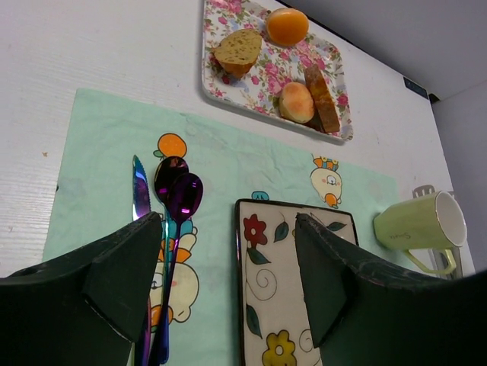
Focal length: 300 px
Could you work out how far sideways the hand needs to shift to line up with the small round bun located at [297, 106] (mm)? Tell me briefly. Close to 92 millimetres right.
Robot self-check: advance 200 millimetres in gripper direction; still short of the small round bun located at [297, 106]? yes
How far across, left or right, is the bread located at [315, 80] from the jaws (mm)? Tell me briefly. 121 millimetres right, roughly.
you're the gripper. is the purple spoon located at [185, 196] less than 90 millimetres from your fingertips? no
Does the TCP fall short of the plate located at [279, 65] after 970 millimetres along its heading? no
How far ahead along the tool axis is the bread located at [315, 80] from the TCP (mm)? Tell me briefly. 331 millimetres along the approach axis.
